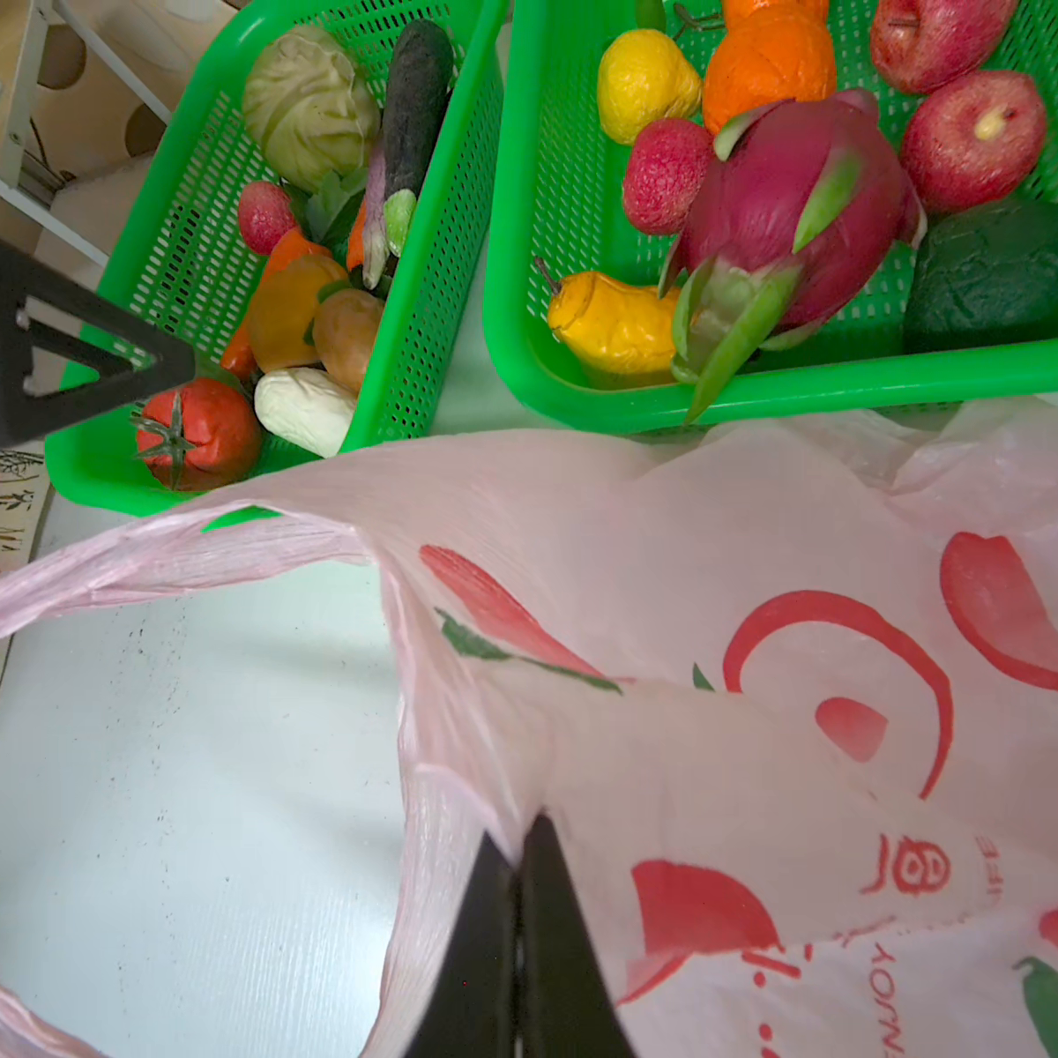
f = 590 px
> Horizontal direction for moving the red tomato at (199, 431) to the pink grocery bag at (905, 718)? (left/right)
right
> If the robot picked up the pink grocery bag at (905, 718), would it need to carry it left or right to reach the cabbage at (311, 112)?
left
> Is the cabbage at (311, 112) too broad to fit between fingers with a 2 inches opening?
yes
> Destination is the cabbage at (311, 112). Moving the pink grocery bag at (905, 718) there: closer to the camera or farther from the camera?
farther
> does moving the pink grocery bag at (905, 718) to the red tomato at (199, 431) mean bringing it closer to the camera or farther from the camera?
farther
> Answer down or up: on screen, which way is the cabbage at (311, 112) from the red tomato at (199, 431)?
up
> To land on the pink grocery bag at (905, 718), should the red tomato at (199, 431) move up or down on screen?
down
